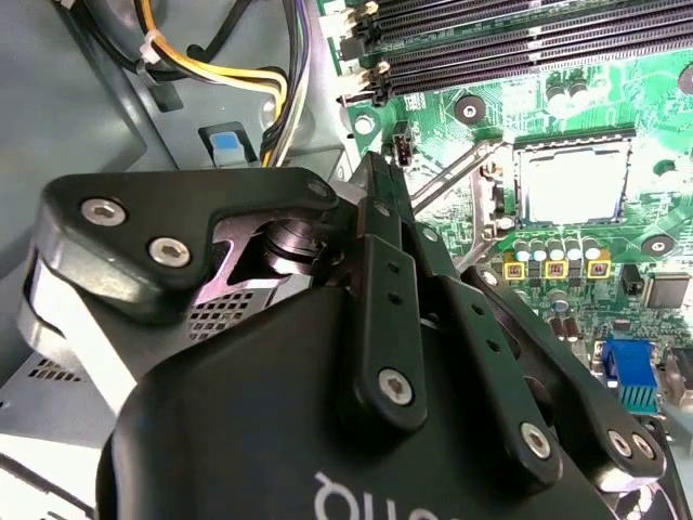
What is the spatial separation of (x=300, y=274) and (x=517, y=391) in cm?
6.3

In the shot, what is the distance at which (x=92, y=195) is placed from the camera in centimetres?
7.5

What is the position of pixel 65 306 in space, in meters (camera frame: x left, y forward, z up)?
(0.048, 0.073, -0.008)

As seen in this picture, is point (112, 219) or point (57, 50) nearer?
point (112, 219)

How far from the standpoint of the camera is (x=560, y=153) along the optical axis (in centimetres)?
16.7

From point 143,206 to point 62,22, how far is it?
15.4cm

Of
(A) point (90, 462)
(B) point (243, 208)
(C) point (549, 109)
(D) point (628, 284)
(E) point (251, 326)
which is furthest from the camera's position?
(D) point (628, 284)

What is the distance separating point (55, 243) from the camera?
0.068m

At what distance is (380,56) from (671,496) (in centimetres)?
20.7

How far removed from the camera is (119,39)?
0.195 m

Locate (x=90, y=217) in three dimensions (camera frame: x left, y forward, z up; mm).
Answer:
(42, 71, 7)

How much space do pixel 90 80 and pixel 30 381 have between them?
0.426 feet

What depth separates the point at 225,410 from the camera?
0.058 m

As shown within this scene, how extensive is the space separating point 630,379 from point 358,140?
7.20 inches

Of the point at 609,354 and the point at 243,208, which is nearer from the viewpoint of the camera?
the point at 243,208

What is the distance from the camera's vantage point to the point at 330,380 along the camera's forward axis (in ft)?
0.234

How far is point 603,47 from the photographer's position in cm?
14.0

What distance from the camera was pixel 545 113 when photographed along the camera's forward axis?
0.164 metres

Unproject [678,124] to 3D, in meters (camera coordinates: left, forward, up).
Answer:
(-0.122, 0.155, 0.049)

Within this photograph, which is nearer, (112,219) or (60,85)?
(112,219)

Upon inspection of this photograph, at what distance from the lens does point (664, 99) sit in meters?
0.151

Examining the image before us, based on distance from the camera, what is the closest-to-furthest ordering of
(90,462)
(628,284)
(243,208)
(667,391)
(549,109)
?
(243,208) < (90,462) < (549,109) < (628,284) < (667,391)

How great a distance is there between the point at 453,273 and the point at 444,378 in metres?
0.044
